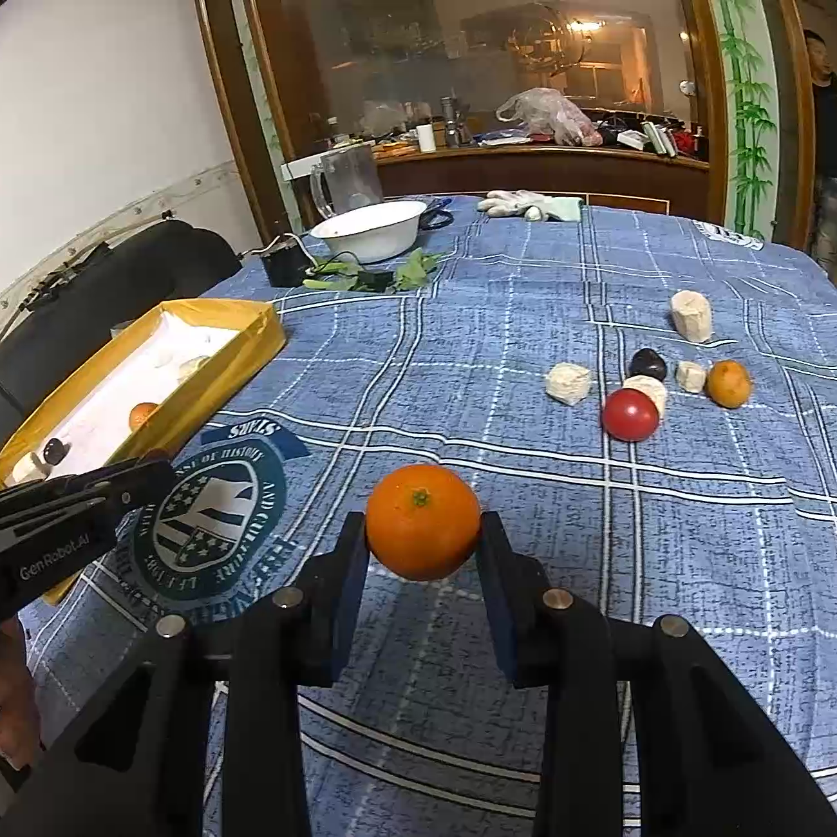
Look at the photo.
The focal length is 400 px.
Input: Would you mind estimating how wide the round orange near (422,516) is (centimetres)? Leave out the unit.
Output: 3.1
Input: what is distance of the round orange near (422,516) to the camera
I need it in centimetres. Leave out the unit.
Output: 10.2
